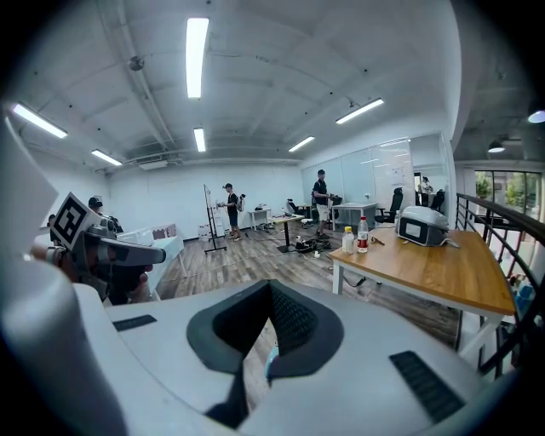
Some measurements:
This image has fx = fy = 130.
<question>Along the viewing direction, how far away is point (153, 184)?
(a) 1.8 m
(b) 3.8 m</question>
<answer>b</answer>
<question>Along the viewing direction, how far away is point (186, 227)?
(a) 6.8 m
(b) 16.7 m
(c) 4.3 m
(d) 10.6 m</question>
<answer>c</answer>
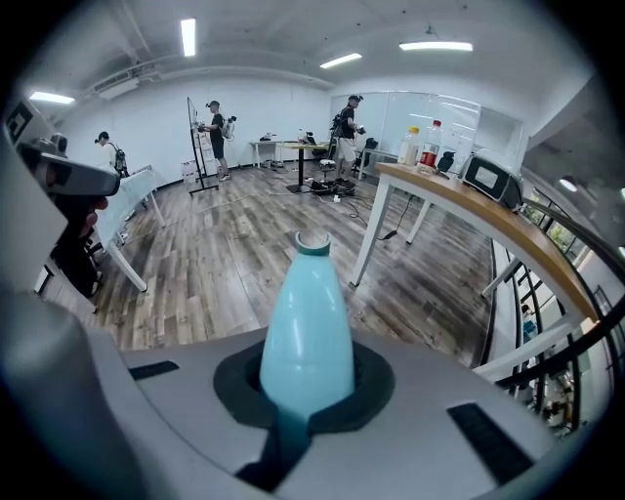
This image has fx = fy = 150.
<question>Along the viewing direction, how far away is point (358, 172)?
(a) 3.7 m
(b) 2.5 m</question>
<answer>a</answer>
<question>Along the viewing direction, how far away is point (311, 203)?
(a) 2.0 m
(b) 1.3 m</question>
<answer>a</answer>
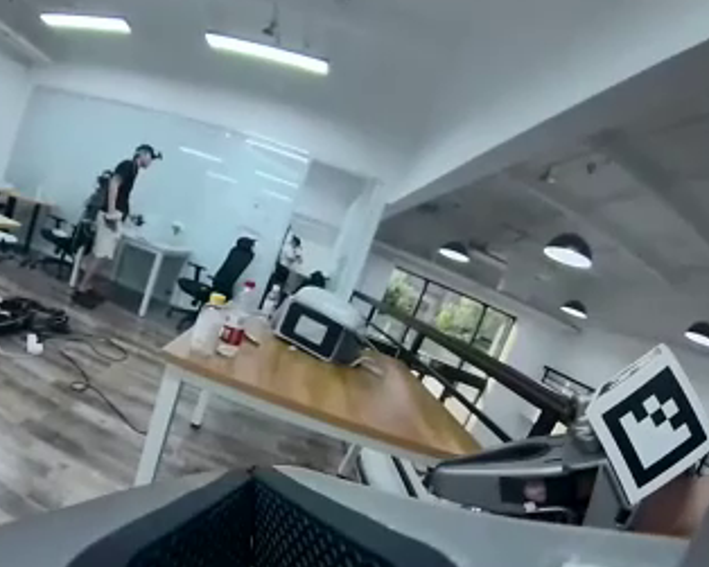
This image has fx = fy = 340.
<question>Along the viewing direction, how far away is point (263, 272)?
(a) 4.1 m
(b) 2.7 m</question>
<answer>a</answer>
<question>Along the viewing direction, how far away is point (373, 260)?
(a) 7.0 m
(b) 15.4 m</question>
<answer>a</answer>
